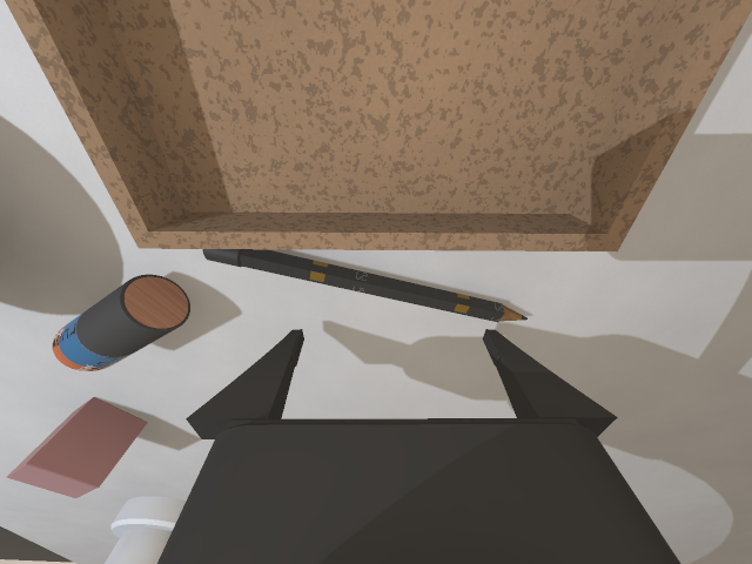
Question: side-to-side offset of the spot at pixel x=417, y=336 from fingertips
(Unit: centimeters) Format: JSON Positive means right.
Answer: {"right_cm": 1.3}

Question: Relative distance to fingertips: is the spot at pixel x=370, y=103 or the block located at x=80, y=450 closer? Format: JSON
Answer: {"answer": "spot at pixel x=370, y=103"}

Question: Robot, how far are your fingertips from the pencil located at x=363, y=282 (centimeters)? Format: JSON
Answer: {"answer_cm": 3.1}

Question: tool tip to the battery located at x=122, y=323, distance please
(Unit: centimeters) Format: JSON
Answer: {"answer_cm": 10.8}

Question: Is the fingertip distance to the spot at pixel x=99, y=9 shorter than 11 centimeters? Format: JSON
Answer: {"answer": false}

